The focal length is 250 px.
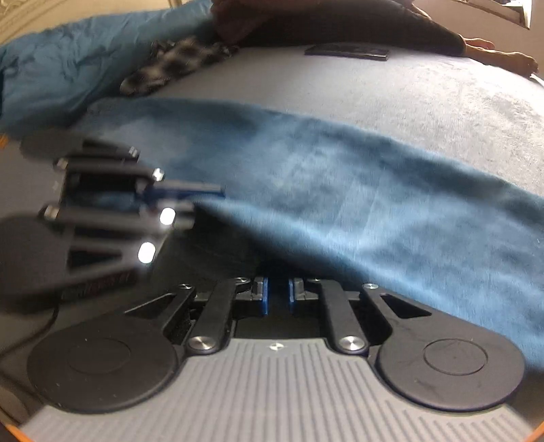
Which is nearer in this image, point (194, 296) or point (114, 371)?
point (114, 371)

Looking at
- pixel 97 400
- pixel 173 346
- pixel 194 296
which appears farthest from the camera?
pixel 194 296

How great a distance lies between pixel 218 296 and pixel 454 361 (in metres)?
0.08

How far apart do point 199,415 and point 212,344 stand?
0.079ft

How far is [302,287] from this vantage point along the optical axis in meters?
0.11

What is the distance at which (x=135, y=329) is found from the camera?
0.06m

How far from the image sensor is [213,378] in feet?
0.16

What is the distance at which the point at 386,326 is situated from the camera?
6.9 centimetres

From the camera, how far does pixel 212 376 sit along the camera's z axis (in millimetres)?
50

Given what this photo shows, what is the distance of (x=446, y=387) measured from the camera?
0.04 metres

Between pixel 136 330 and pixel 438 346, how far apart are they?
8.6cm

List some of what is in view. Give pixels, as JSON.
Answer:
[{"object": "jeans", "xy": [340, 190]}, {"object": "blue quilt", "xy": [51, 68]}, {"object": "plaid cloth", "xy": [169, 65]}]

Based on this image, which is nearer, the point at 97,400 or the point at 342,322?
the point at 97,400

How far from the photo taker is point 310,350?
6.1cm

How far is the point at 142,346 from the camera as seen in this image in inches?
2.18

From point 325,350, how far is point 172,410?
4.1cm

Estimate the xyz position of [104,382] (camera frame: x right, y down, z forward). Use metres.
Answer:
(-0.039, 0.035, 0.040)

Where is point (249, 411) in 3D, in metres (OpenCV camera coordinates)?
(-0.006, 0.036, 0.041)
